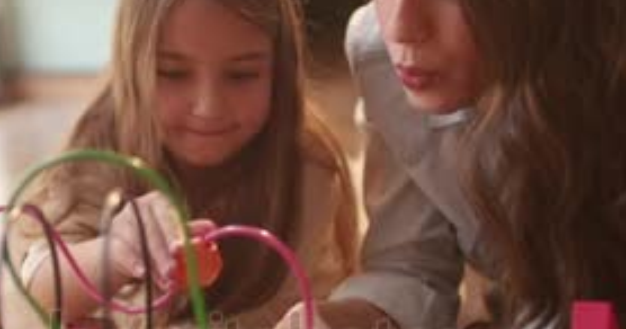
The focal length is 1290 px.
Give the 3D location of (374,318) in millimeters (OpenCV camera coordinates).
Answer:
(49, 122, 1022)

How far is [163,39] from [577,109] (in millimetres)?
346

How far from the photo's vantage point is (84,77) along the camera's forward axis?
2878 millimetres

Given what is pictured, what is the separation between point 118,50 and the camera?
3.57 feet

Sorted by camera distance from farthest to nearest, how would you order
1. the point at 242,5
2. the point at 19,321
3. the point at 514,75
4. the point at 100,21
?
the point at 100,21 > the point at 19,321 > the point at 242,5 > the point at 514,75

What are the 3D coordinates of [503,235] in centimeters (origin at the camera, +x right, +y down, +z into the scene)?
(13, 5, 92)

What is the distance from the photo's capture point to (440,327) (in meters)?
1.06

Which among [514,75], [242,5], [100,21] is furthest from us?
[100,21]

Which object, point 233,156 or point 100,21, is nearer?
point 233,156

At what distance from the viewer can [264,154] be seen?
1112 millimetres

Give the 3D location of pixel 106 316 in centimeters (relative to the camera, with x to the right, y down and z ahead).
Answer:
(-10, 7, 60)

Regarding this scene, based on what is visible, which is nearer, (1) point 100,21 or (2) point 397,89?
(2) point 397,89

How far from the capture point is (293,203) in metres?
1.12

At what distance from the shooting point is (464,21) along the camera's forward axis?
85 centimetres

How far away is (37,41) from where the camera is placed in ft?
9.57

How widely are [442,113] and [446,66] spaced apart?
7cm

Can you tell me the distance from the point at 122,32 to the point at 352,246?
31cm

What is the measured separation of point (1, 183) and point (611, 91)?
1306mm

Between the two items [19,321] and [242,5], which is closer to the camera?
[242,5]

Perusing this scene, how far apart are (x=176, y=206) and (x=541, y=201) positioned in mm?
353

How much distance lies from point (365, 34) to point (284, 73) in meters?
0.08

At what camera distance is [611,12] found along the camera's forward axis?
0.88m

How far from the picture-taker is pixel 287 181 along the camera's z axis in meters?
1.11
